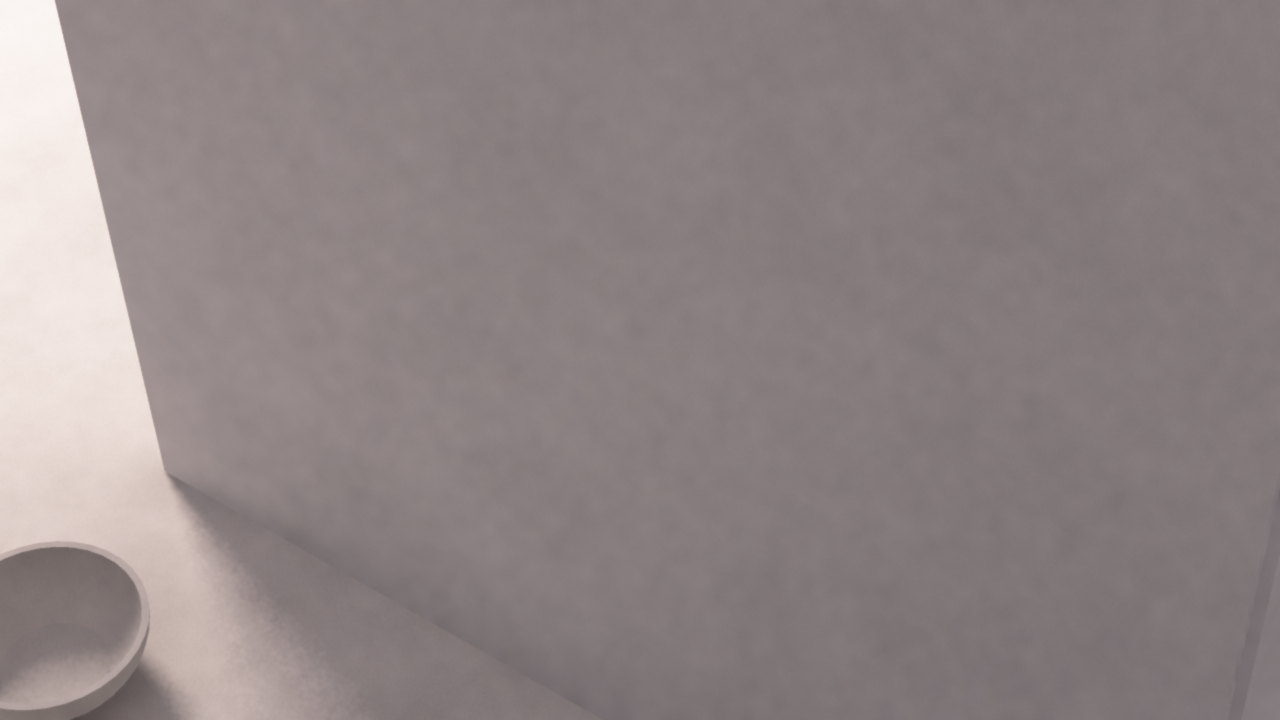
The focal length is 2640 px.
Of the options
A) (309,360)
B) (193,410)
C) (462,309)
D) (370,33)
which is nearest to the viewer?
(370,33)

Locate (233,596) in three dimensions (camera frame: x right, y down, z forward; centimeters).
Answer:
(-16.9, 9.8, 109.8)

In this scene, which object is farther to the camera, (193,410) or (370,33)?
(193,410)

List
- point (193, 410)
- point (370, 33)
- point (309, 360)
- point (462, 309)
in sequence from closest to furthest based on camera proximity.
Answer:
point (370, 33)
point (462, 309)
point (309, 360)
point (193, 410)

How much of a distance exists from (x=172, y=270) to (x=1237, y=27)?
20.21 inches

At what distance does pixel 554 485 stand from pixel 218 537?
0.719 feet

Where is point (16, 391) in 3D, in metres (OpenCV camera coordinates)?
(-0.280, 0.014, 1.183)

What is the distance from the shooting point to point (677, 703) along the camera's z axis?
1.006 meters

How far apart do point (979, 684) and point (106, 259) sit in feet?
1.763

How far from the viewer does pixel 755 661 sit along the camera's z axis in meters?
0.953

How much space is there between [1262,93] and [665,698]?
17.07 inches

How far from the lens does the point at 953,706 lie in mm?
895

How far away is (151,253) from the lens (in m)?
1.035

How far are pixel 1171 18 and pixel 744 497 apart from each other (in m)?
0.291

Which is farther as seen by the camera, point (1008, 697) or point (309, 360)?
point (309, 360)

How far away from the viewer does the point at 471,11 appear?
0.818 metres

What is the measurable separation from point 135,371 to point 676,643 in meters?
0.336

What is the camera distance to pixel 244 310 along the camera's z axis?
1.019m

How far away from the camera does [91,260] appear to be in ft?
4.072

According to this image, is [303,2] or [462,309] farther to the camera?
[462,309]

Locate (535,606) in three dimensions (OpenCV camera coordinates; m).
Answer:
(-0.041, 0.096, 1.025)

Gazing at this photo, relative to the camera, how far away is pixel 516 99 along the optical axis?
83.2 centimetres

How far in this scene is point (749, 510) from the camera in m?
0.896
